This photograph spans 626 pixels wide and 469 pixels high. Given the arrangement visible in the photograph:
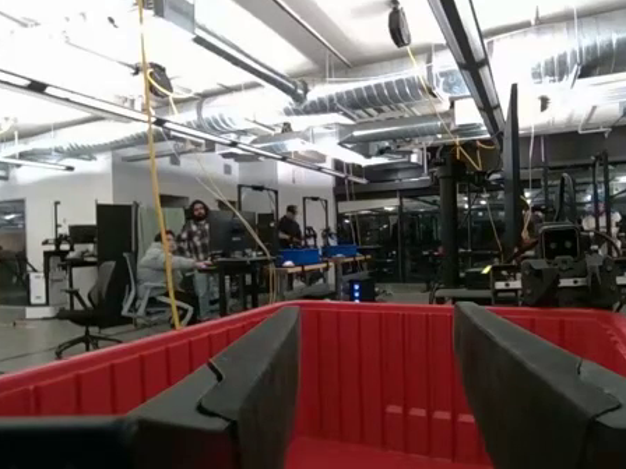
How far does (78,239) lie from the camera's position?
542.9 centimetres

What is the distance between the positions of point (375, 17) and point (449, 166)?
307.1cm

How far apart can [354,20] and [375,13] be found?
7.97 inches

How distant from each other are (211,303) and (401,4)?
3.414 m

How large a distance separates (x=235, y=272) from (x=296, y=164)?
1878mm

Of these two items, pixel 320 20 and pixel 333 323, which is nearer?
pixel 333 323

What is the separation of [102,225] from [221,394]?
18.614 ft

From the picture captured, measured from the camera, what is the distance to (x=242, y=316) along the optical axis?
1.844 ft

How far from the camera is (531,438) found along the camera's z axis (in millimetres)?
69

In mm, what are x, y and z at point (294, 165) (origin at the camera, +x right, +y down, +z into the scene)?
(-239, -900, 5945)

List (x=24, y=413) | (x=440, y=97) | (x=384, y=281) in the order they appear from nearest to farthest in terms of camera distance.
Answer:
(x=24, y=413) → (x=440, y=97) → (x=384, y=281)

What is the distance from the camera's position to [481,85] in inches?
132.98

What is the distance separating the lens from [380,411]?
23.24 inches

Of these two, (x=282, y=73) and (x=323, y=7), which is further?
(x=282, y=73)

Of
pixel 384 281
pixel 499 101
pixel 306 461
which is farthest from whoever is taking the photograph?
pixel 384 281

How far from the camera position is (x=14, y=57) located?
3.483m

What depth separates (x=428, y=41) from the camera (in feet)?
13.749

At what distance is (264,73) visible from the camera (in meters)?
4.346

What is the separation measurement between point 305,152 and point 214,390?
5.888 meters

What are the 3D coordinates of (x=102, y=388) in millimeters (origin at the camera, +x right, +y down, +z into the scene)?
(-173, 127, 377)

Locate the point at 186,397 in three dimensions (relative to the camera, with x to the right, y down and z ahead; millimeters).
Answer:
(-18, 23, 63)

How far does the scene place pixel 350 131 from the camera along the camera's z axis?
5631mm

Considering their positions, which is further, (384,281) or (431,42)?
(384,281)
